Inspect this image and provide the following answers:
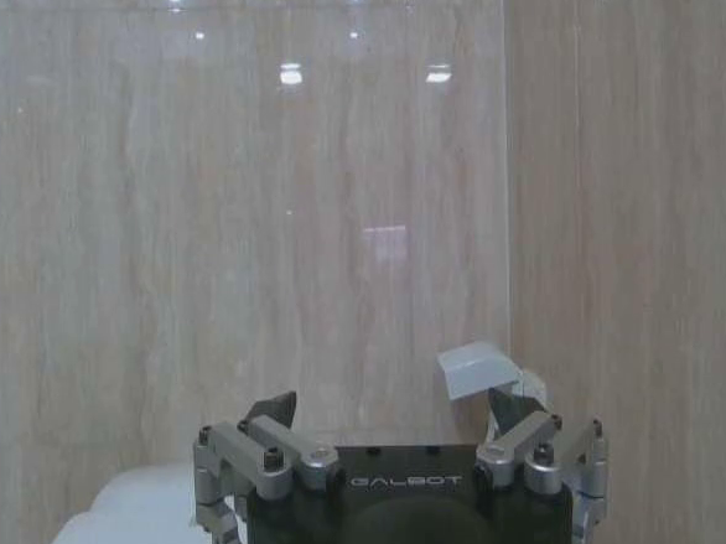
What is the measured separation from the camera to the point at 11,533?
710mm

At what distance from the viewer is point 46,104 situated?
29.39 inches

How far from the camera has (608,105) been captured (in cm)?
44.5

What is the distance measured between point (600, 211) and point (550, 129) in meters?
0.162

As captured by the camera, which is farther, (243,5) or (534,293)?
(243,5)

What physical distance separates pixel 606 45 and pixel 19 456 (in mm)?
1022

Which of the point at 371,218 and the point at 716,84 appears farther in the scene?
the point at 371,218

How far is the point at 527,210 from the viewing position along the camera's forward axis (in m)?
0.691

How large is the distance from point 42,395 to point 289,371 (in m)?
0.438

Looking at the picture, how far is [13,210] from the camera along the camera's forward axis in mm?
741

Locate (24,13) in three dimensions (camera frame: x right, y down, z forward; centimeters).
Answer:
(-61.3, -35.1, 75.2)

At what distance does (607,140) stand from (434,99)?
35.0 centimetres

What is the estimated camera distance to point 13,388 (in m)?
0.727

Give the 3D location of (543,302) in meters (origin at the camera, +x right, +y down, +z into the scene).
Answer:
(0.292, 0.037, 0.634)

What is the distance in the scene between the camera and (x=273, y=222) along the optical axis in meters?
0.739

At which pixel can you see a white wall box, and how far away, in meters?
(475, 371), 0.588 meters

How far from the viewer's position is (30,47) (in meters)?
0.749

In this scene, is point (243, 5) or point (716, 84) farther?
point (243, 5)
